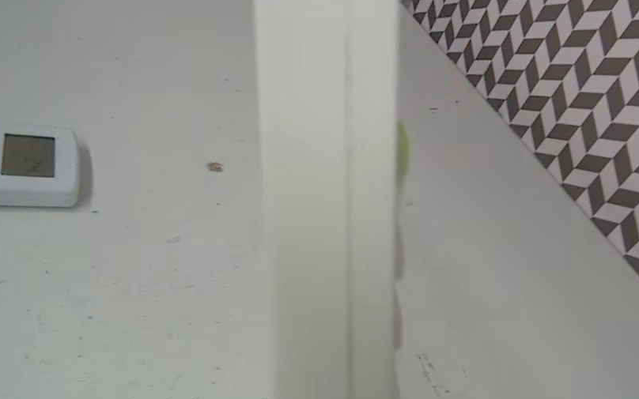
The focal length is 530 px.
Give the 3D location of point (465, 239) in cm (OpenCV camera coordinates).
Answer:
(12.4, 3.2, 44.5)

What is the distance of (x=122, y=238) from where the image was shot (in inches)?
12.83

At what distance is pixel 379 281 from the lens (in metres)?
0.055

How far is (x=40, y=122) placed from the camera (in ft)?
1.231

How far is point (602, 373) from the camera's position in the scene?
38.3cm

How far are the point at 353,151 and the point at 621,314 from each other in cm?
47.8

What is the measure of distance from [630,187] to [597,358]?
0.203 m

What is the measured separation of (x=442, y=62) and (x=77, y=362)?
1.946 ft

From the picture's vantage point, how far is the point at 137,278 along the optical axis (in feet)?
1.011

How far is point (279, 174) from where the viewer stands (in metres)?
0.053

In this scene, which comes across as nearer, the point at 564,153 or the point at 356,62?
the point at 356,62

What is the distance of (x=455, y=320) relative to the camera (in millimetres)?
371

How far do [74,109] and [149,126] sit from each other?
0.178ft

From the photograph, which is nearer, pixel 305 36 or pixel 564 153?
pixel 305 36

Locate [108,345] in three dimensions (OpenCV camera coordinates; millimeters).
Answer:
(-109, 73, 272)

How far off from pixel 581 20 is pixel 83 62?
495 mm

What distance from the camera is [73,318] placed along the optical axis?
0.277 meters

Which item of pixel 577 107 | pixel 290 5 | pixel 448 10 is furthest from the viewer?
pixel 448 10

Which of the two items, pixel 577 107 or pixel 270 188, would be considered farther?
pixel 577 107

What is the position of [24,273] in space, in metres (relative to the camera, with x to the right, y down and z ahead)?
(-0.160, 0.039, 0.287)

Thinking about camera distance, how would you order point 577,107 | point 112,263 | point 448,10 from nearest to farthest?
point 112,263, point 577,107, point 448,10

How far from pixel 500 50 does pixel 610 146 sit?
181mm

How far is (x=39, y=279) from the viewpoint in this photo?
0.943ft
